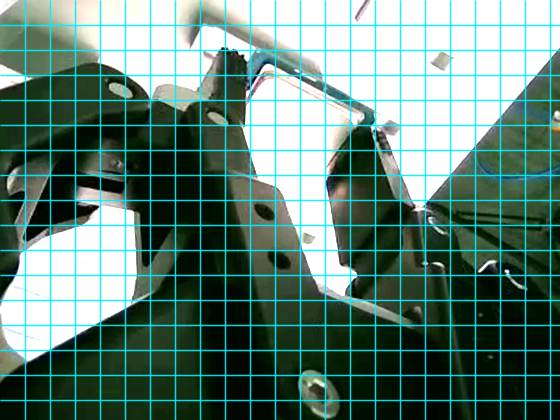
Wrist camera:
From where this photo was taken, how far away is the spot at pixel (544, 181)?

1338 mm

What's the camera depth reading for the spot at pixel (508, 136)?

1268 mm

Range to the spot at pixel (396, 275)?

115 mm

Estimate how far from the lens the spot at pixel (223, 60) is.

138 mm

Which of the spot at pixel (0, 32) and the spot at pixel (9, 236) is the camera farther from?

the spot at pixel (0, 32)

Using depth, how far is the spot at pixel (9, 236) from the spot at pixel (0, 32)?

203 mm

